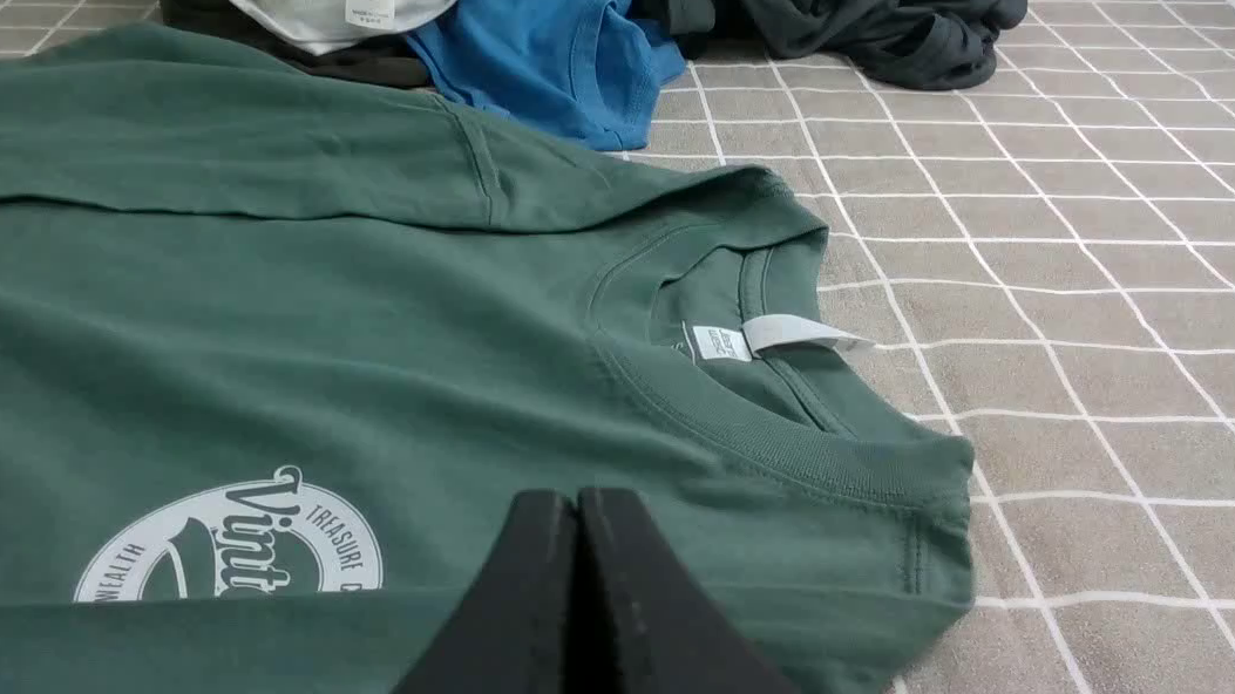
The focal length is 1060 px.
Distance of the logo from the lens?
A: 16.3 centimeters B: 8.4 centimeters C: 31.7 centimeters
C
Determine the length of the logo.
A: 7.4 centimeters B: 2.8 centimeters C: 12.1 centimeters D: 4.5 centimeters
A
